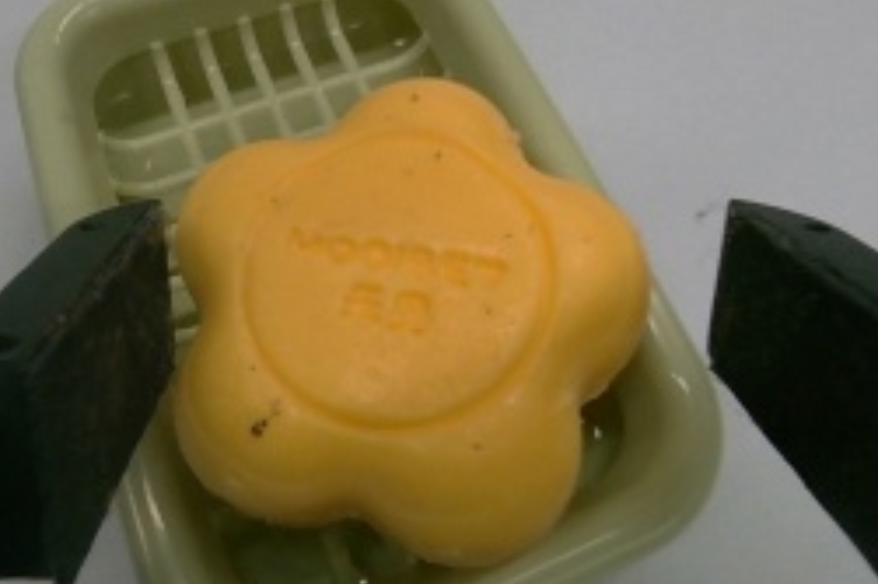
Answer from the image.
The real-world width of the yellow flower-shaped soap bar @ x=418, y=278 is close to 5.2 centimeters.
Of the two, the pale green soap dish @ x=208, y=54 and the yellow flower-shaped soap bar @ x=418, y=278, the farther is the pale green soap dish.
